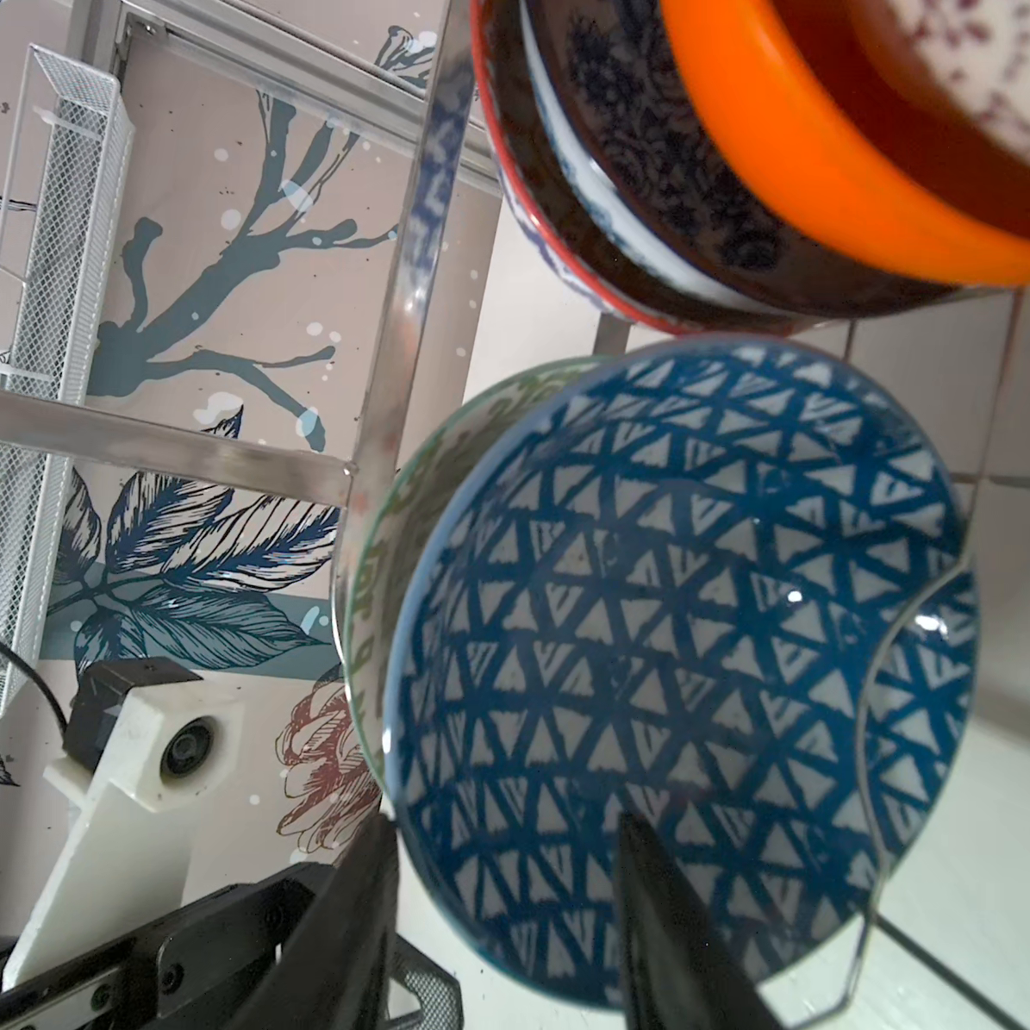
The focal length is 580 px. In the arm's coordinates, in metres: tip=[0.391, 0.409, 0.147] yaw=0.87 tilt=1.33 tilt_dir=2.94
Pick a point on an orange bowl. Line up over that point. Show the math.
Orange bowl: at (883, 177)
Spot straight below the gripper: (810, 850)
Offset right in the image: about 0.080 m
Offset up in the image: about 0.063 m
Image right, in the arm's axes = (cos(yaw), sin(yaw)) = (cos(0.87), sin(0.87)) = (0.645, 0.764)
Image up, in the arm's axes = (-sin(yaw), cos(yaw)) = (-0.764, 0.645)
Move = offset right * image right + offset up * image up = 0.080 * (0.645, 0.764) + 0.063 * (-0.764, 0.645) = (0.003, 0.102) m
Goal = tip + move = (0.391, 0.409) + (0.003, 0.102) = (0.394, 0.511) m
Length of the move = sqrt(0.003^2 + 0.102^2) = 0.102 m
Already lined up (within 0.02 m)? 0.102 >= 0.02, so no
